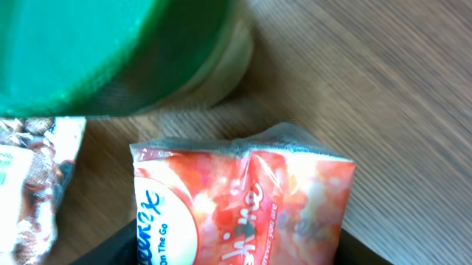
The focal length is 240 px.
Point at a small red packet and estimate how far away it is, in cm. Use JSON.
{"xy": [241, 198], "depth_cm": 6.5}
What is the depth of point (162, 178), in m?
0.063
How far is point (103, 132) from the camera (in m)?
0.130
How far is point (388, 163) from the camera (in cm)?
10.9
